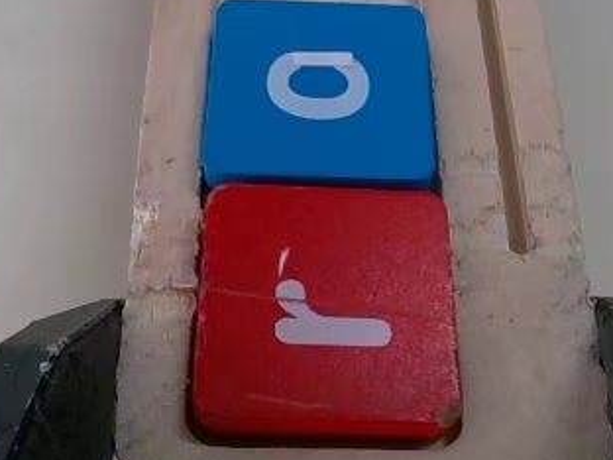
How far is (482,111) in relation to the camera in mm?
117

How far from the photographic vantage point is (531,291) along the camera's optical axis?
0.338 ft

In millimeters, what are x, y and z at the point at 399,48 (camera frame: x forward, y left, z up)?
(115, -14, 27)

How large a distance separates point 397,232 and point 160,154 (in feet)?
0.120

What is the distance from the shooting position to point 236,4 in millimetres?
119

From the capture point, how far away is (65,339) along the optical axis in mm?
82

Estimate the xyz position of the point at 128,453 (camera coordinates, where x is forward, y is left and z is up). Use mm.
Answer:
(91, 21, -27)

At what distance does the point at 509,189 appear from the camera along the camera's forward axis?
0.110 m

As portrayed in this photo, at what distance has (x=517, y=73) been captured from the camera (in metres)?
0.119

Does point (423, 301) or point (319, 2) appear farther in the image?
point (319, 2)

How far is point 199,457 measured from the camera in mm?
90

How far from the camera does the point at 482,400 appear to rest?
0.315 ft

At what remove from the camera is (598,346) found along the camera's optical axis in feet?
0.328

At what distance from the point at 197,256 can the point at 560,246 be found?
1.93 inches

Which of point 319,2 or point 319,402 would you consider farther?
point 319,2

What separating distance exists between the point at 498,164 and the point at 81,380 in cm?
6.5

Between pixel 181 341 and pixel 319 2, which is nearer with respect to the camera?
pixel 181 341

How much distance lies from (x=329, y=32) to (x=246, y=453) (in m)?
0.062

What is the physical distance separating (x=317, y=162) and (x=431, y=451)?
4.0 centimetres

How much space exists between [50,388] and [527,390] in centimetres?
5.8

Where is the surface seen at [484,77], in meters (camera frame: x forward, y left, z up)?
(0.120, -0.027, 0.023)
